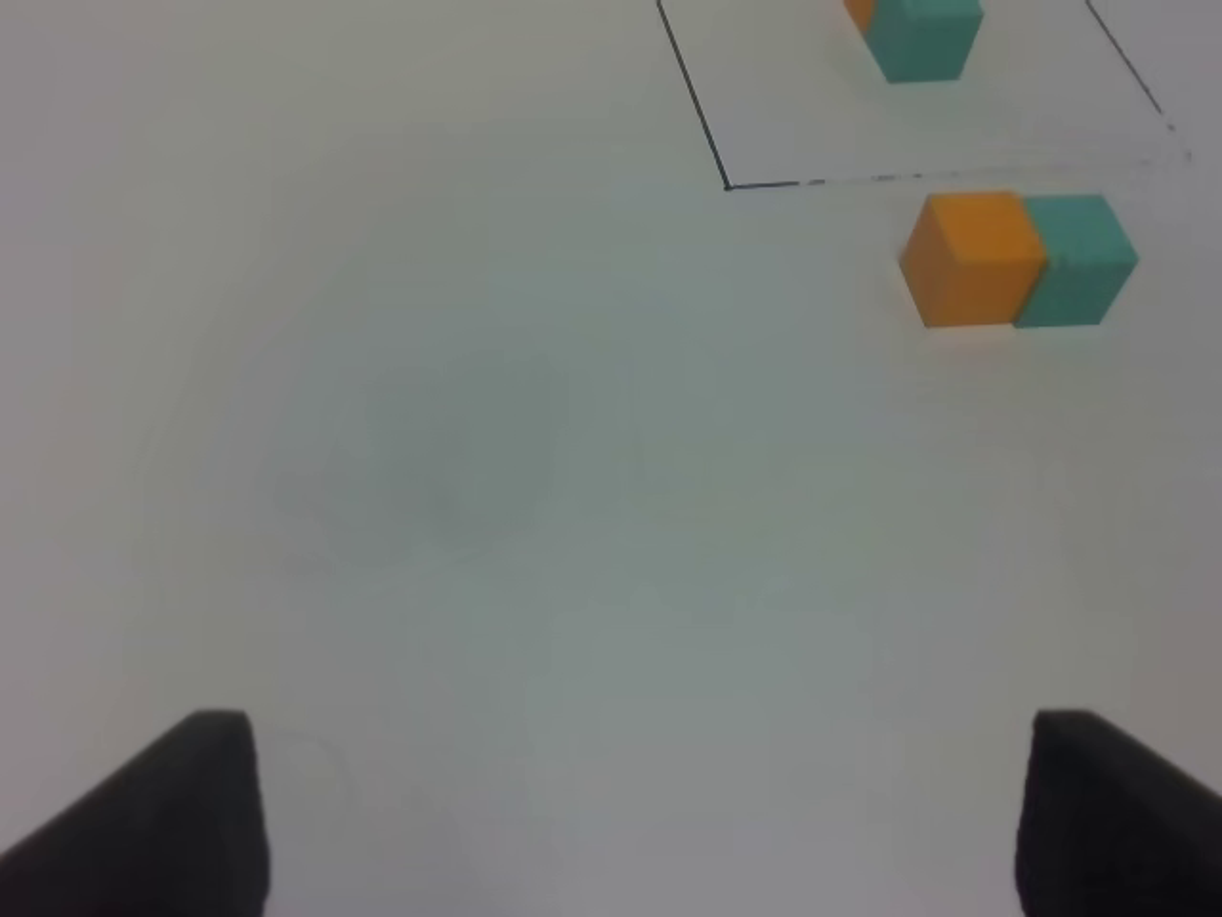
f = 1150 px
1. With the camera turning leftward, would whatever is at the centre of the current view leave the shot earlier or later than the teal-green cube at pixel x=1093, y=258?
later
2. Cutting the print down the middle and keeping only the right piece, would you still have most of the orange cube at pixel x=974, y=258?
yes
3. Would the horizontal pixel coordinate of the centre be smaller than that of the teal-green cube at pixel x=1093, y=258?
yes
